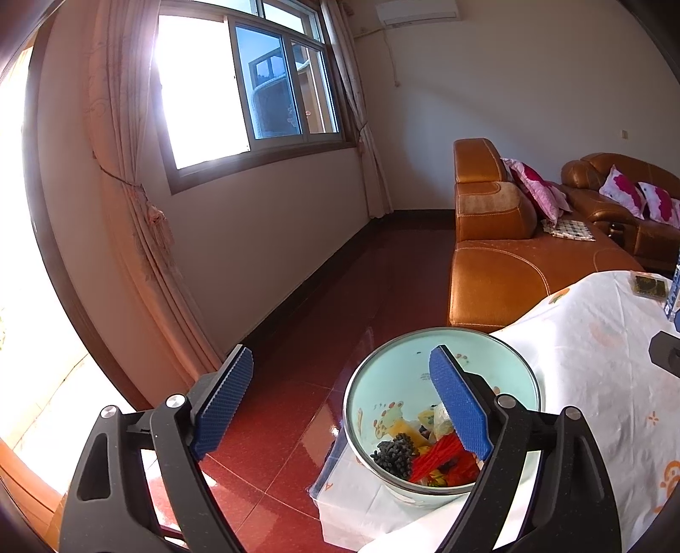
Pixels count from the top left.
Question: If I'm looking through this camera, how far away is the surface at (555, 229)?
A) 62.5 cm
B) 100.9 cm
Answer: B

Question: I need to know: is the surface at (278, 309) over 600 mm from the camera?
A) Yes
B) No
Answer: A

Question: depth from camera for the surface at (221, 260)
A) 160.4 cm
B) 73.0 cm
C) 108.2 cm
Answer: C

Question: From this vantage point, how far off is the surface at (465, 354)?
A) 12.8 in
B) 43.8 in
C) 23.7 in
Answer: A

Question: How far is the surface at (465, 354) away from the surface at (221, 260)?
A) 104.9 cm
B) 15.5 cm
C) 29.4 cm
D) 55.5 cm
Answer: A

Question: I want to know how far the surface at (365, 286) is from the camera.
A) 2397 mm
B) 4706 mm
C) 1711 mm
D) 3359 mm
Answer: C

